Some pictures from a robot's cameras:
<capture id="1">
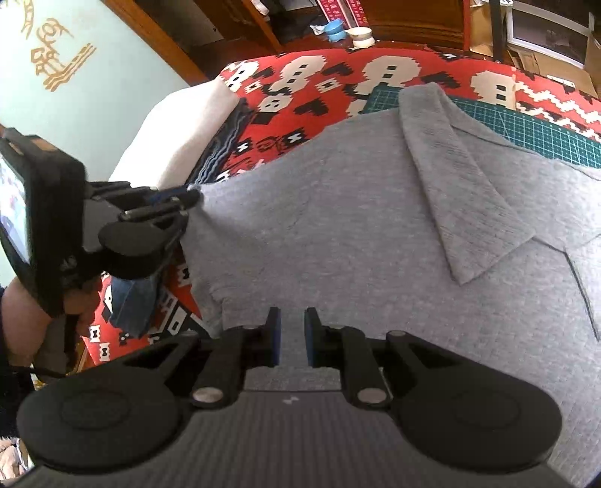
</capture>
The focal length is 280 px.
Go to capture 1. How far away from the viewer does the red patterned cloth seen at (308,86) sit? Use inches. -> 12.2 inches
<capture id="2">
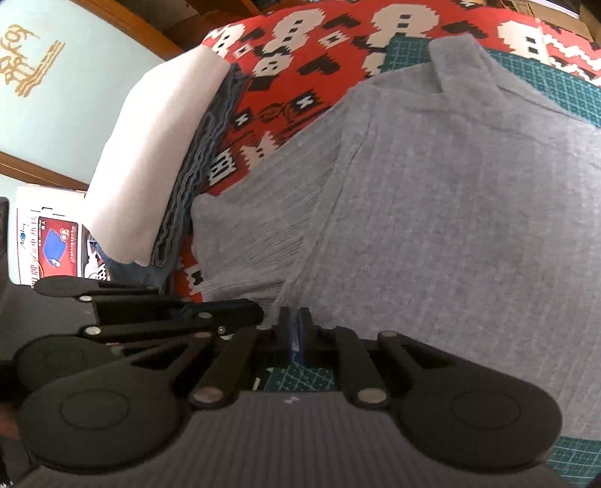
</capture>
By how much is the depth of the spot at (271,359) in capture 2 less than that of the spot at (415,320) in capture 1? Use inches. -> 2.9 inches
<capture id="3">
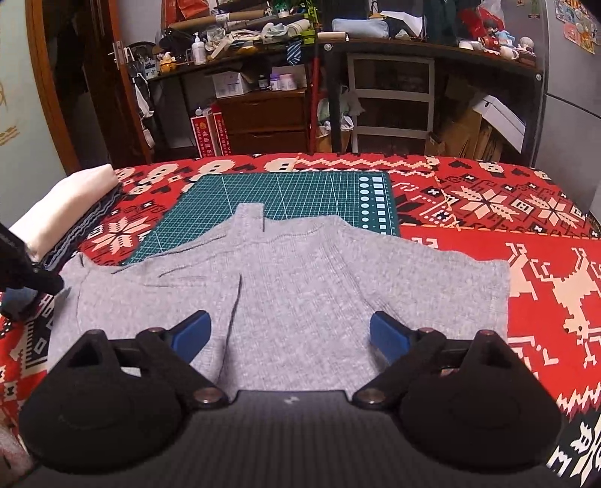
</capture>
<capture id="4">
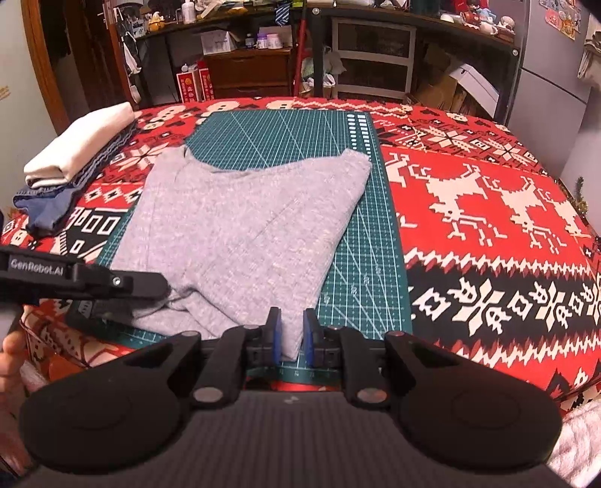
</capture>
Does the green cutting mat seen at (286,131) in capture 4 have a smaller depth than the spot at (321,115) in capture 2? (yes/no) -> No
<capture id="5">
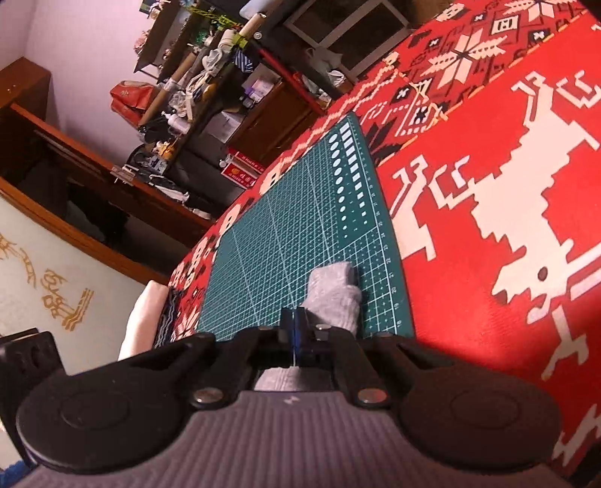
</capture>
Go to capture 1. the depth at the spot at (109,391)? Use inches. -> 1.9 inches
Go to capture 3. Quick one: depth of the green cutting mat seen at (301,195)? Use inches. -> 14.1 inches
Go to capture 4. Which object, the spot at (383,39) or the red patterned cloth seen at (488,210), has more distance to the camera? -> The spot at (383,39)
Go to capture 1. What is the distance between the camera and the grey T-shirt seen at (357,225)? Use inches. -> 8.1 inches
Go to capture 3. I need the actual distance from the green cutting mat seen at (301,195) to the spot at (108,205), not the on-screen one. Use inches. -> 13.0 inches
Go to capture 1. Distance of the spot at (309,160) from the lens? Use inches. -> 9.8 inches
